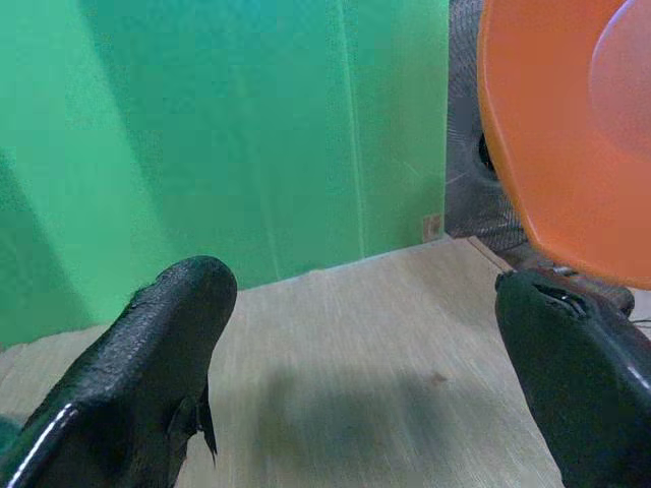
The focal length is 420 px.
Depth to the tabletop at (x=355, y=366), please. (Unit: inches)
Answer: about 11.2 inches
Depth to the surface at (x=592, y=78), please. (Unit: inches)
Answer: about 8.9 inches
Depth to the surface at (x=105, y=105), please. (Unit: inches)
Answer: about 11.4 inches
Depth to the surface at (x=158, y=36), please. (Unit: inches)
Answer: about 10.9 inches
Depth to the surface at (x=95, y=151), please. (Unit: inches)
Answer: about 11.9 inches
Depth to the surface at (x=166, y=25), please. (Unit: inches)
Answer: about 10.9 inches
